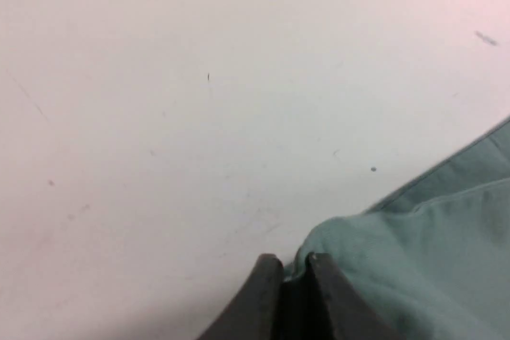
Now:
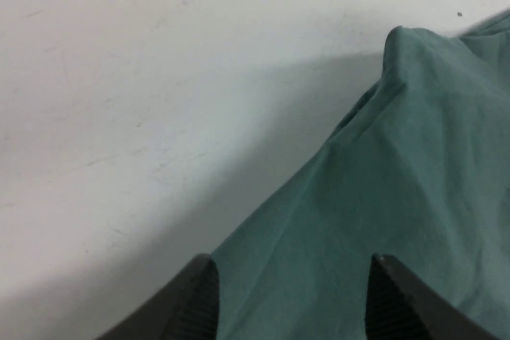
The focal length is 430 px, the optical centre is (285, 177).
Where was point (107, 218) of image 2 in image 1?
out of view
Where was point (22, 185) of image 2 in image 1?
out of view
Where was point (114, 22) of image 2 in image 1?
out of view
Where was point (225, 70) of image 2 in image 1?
[118, 284]
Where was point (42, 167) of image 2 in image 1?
out of view
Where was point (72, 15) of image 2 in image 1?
out of view
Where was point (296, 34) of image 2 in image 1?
[201, 226]
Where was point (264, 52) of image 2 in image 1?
[164, 254]
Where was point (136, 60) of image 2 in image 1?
[13, 293]
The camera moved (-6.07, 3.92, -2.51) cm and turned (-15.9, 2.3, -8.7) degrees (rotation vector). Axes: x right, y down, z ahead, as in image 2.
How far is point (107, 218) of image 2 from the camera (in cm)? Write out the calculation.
Match in image 1: out of view, so can't triangulate
Estimated depth ≈ 21.3 cm
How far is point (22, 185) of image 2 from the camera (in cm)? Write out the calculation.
Match in image 1: out of view, so can't triangulate
Estimated depth ≈ 20.6 cm
